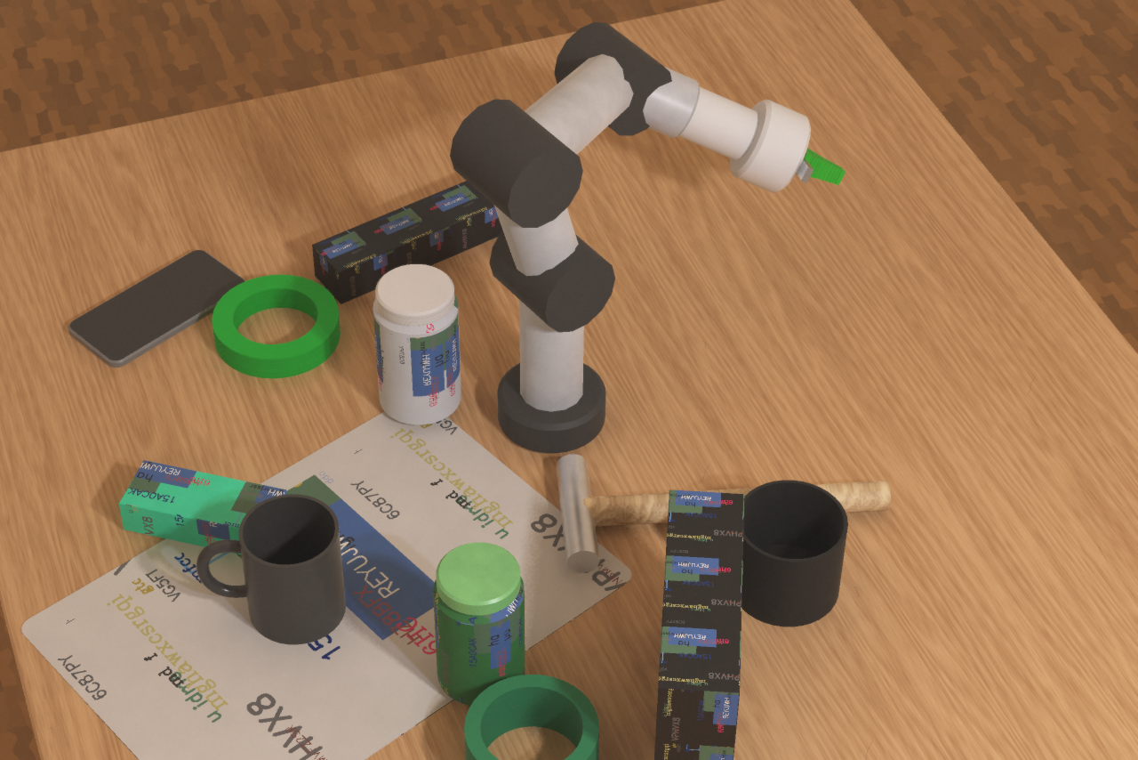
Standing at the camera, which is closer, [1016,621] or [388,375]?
[1016,621]

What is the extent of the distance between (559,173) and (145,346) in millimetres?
492

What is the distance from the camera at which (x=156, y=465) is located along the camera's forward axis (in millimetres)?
1891

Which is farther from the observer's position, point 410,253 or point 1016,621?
point 410,253

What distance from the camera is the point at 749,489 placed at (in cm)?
189.0

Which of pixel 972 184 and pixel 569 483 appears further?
pixel 972 184

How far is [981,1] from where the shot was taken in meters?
3.941

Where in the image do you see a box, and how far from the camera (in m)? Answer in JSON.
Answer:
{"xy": [188, 504], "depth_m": 1.860}

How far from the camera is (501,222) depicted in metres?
1.796

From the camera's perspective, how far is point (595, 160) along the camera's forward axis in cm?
225.0

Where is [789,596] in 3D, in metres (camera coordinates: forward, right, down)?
(1.789, 0.174, 0.170)

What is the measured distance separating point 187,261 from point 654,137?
1.600 ft

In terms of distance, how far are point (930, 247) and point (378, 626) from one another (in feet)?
2.245

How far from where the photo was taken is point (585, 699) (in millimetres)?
1699

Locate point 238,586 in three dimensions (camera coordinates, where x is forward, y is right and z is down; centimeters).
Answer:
(180.4, -26.2, 16.4)

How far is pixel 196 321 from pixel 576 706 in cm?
58.9

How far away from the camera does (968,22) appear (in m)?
3.894

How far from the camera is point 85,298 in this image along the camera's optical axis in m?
2.094
